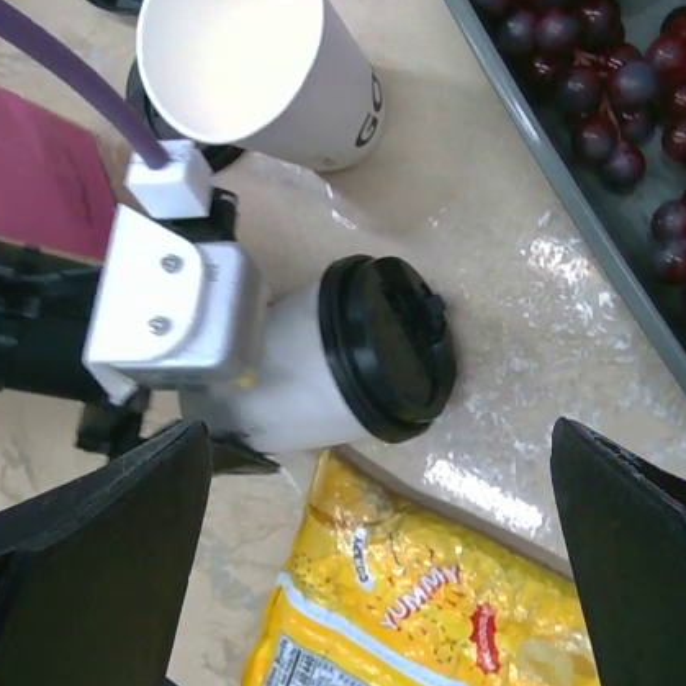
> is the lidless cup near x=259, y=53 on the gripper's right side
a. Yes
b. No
b. No
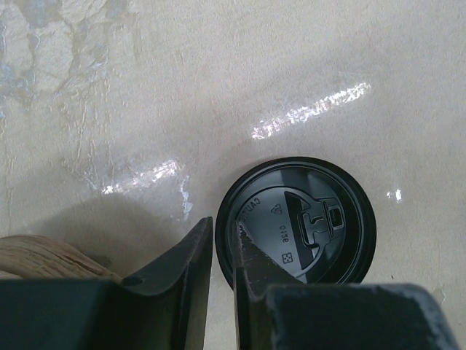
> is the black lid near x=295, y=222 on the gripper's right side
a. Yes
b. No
a. Yes
